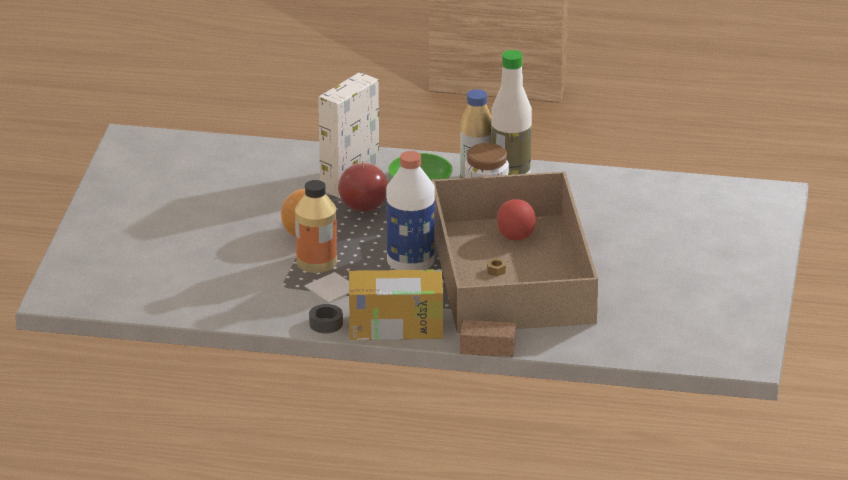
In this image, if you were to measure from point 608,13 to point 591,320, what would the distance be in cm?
281.3

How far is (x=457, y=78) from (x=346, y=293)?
2386mm

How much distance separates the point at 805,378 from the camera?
6537mm

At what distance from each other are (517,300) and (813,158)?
7.705 ft

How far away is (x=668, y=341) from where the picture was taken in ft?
16.34

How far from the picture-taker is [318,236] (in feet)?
16.74

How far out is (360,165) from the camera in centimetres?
526.0

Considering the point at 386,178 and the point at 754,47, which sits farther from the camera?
the point at 754,47

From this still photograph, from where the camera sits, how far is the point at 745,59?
24.860ft

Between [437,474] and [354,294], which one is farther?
[437,474]

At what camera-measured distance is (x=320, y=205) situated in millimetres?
5088

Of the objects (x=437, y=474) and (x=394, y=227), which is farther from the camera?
(x=437, y=474)

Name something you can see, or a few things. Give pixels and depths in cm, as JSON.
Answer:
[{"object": "box", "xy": [348, 128], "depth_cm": 527.1}]

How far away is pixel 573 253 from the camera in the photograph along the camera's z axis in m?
5.17

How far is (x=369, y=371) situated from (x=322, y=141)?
1334 millimetres

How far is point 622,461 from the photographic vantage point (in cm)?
631.2

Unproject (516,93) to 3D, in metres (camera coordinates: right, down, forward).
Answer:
(0.137, -0.216, 5.231)

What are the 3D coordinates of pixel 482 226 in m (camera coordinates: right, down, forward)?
(0.087, -0.020, 5.238)
